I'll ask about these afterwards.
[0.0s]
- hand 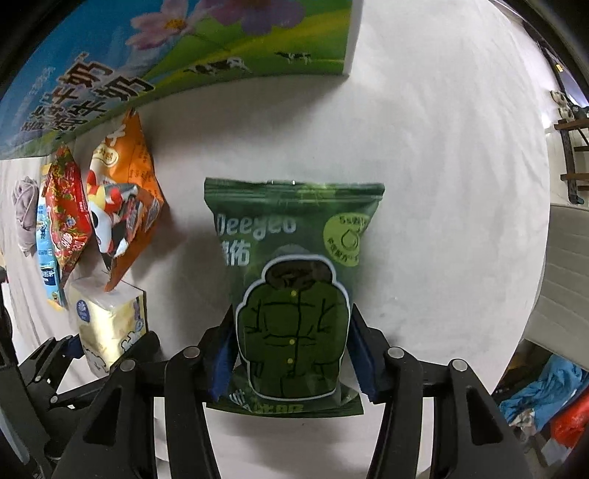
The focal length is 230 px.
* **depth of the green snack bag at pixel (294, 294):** 0.084 meters.
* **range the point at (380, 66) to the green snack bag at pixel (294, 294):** 0.129 meters.
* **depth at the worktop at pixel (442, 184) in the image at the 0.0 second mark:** 0.100 meters.
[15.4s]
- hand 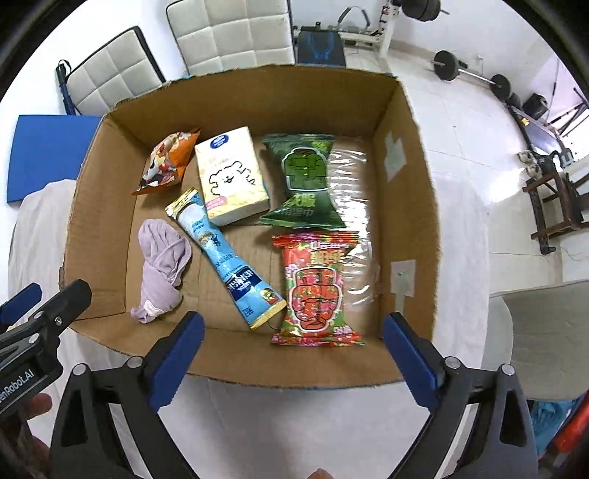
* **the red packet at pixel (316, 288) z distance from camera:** 0.199 meters.
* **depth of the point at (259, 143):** 0.256 meters.
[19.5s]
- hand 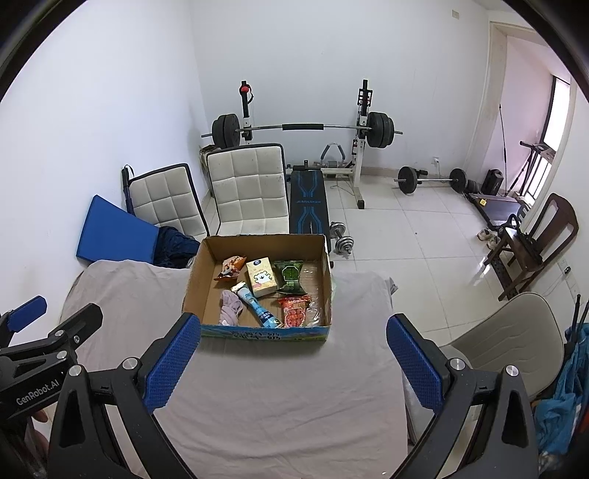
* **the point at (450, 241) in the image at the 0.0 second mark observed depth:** 0.105 meters.
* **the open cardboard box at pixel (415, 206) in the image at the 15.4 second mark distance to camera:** 0.159 meters.
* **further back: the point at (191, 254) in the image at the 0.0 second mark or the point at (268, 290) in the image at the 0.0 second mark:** The point at (191, 254) in the image at the 0.0 second mark.
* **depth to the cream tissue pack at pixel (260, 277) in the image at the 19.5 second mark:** 0.583 meters.
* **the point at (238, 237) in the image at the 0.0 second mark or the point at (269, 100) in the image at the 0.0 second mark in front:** The point at (238, 237) in the image at the 0.0 second mark.
